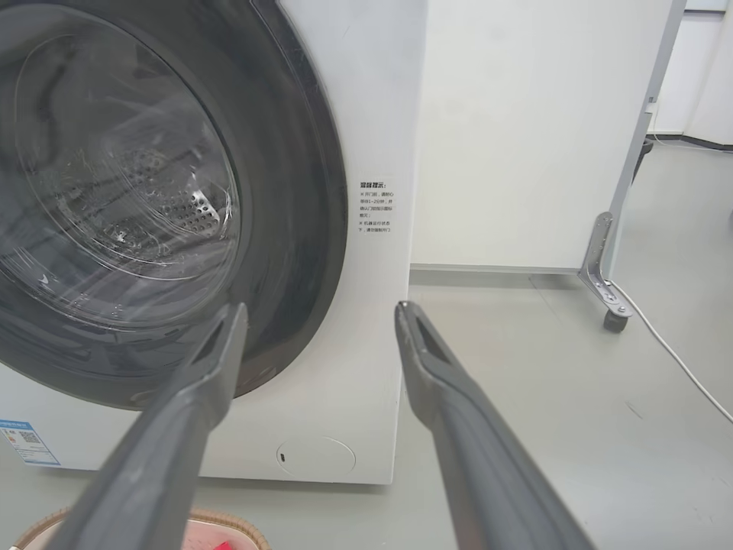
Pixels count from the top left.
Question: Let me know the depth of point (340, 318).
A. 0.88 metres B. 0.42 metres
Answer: B. 0.42 metres

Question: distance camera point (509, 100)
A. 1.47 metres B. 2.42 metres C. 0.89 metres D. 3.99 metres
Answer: C. 0.89 metres

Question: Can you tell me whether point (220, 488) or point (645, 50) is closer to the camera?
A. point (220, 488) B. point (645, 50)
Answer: A. point (220, 488)

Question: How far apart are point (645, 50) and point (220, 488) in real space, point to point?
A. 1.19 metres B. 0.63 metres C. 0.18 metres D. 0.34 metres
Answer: A. 1.19 metres

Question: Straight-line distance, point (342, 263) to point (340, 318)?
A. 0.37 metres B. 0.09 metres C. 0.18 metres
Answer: B. 0.09 metres

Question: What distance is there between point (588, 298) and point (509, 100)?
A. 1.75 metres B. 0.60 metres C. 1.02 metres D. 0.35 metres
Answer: B. 0.60 metres

